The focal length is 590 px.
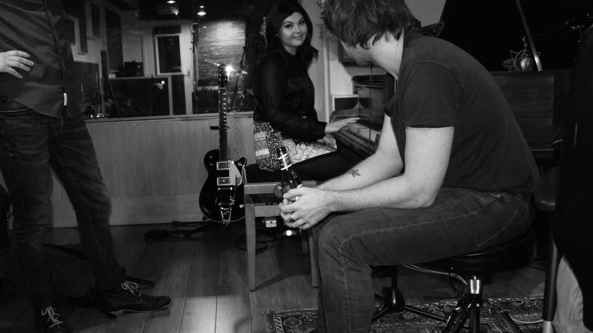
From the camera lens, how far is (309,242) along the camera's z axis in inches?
111

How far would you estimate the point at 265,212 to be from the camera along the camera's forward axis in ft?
9.19

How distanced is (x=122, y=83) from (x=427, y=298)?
2.67 metres

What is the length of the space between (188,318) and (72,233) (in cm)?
176

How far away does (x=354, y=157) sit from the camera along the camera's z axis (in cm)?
293

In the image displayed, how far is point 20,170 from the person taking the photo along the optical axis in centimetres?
206

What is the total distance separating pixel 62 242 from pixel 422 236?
109 inches

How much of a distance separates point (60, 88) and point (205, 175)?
2.01 m

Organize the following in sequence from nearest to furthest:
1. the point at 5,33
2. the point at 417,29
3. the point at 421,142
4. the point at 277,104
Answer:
the point at 421,142 < the point at 5,33 < the point at 417,29 < the point at 277,104

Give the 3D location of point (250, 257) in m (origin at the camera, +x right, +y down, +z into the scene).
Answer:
(-0.21, 0.42, 2.73)

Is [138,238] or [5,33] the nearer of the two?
[5,33]

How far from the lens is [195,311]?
2505 mm

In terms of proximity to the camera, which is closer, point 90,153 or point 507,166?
point 507,166

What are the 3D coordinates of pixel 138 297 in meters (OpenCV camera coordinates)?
(-0.67, 0.55, 2.50)

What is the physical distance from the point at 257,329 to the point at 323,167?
873 millimetres

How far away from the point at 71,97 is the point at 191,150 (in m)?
1.89

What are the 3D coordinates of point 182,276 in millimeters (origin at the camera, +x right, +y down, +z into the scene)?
(-566, 549, 2962)

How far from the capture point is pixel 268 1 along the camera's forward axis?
4.12m

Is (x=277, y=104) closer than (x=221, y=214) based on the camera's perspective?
Yes

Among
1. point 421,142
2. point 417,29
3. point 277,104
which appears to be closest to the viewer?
point 421,142

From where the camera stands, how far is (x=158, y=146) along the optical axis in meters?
4.05

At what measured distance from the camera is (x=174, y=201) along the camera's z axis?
161 inches

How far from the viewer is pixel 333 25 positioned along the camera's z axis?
1641 millimetres
